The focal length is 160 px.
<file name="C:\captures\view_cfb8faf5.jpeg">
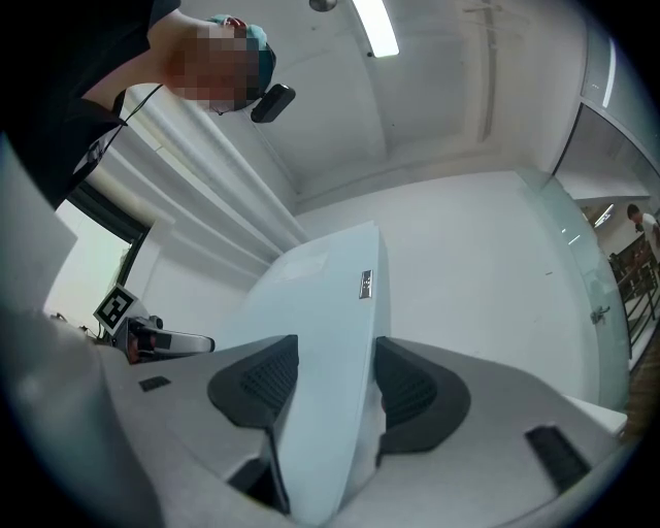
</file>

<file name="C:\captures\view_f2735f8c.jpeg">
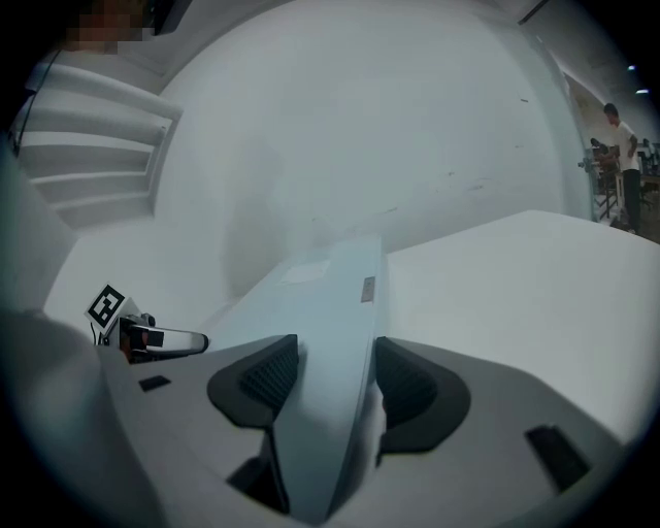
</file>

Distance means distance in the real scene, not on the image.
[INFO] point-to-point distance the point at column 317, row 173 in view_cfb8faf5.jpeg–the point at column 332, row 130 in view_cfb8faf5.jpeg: 59.9 centimeters.
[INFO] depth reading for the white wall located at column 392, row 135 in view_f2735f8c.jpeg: 44.6 centimeters.
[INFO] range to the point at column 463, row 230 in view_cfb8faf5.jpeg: 89.6 centimeters.
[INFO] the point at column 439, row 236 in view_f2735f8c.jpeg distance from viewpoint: 53.6 centimeters.
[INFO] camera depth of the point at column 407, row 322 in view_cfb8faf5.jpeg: 83.4 centimeters.
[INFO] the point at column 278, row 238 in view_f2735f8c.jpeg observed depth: 63.1 centimeters.
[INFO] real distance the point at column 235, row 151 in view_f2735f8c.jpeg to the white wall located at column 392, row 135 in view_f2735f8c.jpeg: 63.1 centimeters.
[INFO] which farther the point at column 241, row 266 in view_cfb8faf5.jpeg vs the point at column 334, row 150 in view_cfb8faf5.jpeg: The point at column 334, row 150 in view_cfb8faf5.jpeg.
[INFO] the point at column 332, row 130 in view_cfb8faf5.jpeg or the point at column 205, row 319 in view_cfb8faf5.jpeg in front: The point at column 205, row 319 in view_cfb8faf5.jpeg.
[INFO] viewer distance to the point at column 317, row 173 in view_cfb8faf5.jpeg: 191.6 centimeters.
